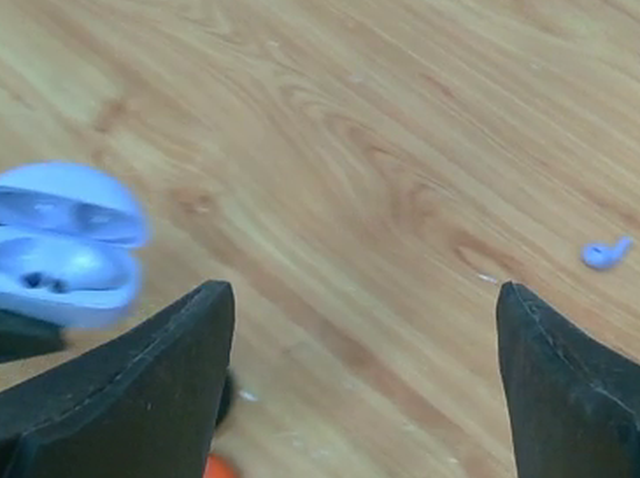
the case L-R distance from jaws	92 mm left
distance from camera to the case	198 mm
